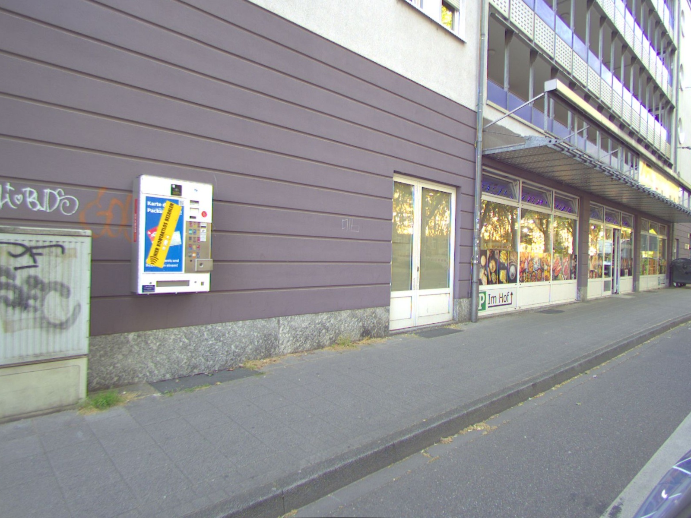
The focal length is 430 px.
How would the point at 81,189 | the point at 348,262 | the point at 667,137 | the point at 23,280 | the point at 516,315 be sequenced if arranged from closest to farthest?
the point at 23,280, the point at 81,189, the point at 348,262, the point at 516,315, the point at 667,137

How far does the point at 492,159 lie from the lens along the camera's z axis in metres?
8.63

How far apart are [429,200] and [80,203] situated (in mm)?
5365

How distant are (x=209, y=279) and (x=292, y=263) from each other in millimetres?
1090

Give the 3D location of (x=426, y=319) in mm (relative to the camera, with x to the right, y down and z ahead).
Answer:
(1390, 1007, 7421)

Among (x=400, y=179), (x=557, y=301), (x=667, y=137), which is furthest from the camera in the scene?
(x=667, y=137)

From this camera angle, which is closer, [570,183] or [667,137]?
[570,183]

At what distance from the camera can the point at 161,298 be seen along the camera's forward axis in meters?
4.16

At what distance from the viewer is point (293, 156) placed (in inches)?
205

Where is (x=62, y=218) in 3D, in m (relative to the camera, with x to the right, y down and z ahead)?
(-2.37, -0.33, 3.58)

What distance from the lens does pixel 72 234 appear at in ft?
11.0

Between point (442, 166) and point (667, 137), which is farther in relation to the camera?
point (667, 137)

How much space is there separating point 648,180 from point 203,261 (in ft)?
43.1

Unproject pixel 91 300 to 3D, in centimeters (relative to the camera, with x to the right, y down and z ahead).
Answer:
(-222, 35, 373)

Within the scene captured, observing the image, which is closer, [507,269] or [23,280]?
[23,280]

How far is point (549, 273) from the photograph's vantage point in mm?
11036

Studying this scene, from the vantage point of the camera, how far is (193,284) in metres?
4.10

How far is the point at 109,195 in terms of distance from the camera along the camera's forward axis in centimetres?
383

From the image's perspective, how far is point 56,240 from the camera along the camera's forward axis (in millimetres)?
3279

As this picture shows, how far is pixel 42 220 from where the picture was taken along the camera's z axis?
349 cm

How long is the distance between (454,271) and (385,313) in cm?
215

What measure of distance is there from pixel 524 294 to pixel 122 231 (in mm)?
8891

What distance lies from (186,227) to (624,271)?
16.6 metres
